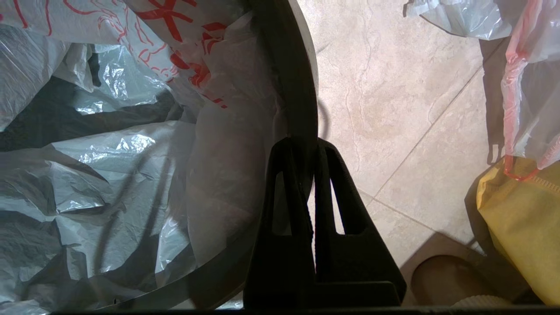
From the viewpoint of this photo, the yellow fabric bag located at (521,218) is 45.6 centimetres away.
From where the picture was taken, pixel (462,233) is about 58.8 centimetres away.
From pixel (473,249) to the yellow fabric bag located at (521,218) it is 19.1 centimetres.
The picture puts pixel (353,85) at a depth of 41.4 centimetres.
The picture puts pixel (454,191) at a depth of 53.4 centimetres.
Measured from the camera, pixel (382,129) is 45.4 centimetres away.
